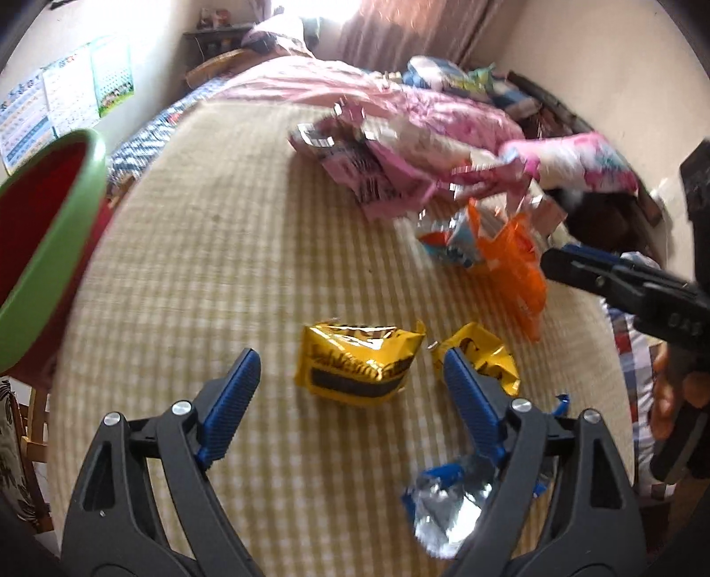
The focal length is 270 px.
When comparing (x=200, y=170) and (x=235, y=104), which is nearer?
(x=200, y=170)

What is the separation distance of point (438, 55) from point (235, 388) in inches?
114.45

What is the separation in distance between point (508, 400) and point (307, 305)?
4.62 inches

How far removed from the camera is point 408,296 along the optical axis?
17.9 centimetres

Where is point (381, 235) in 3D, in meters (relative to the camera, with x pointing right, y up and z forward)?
(0.021, 0.032, 0.204)

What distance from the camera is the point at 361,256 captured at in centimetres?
18.8

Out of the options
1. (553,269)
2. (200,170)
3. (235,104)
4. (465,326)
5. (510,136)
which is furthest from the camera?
(510,136)

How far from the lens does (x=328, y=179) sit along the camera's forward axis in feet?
0.740

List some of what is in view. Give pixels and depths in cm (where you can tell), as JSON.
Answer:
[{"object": "checked tablecloth", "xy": [200, 248], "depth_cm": 15.9}, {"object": "yellow wrapper", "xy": [359, 363], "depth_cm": 10.5}, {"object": "orange wrapper", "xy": [515, 262], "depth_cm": 16.4}, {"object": "blue-silver wrapper", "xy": [448, 500]}, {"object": "chair", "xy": [18, 440]}]

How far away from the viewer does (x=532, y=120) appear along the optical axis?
4.184 ft

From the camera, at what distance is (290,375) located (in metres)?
0.133

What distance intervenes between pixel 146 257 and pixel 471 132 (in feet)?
4.128

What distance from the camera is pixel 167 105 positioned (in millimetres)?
1620

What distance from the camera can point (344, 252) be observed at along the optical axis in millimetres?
186

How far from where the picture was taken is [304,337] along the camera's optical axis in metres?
0.117

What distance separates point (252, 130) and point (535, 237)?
34.3 centimetres

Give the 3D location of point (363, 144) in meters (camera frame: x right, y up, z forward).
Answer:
(0.007, 0.098, 0.184)

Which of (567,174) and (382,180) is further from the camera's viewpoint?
(567,174)
